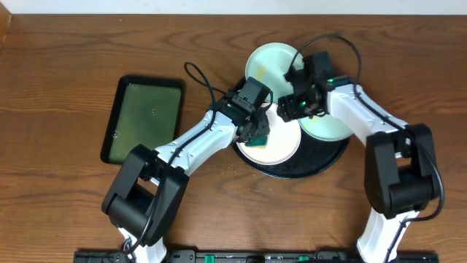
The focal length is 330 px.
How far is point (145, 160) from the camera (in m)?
0.46
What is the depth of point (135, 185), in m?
0.50
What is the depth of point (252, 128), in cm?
75.9
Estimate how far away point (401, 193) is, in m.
0.49
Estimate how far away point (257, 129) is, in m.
0.79
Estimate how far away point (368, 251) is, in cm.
65.2
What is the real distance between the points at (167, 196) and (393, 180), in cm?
32.7
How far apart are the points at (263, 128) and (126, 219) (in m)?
0.41
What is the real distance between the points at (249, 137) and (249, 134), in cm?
3.4
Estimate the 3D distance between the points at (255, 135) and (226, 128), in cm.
22.0
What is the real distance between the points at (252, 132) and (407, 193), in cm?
36.5
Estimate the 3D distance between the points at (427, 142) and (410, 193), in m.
0.08
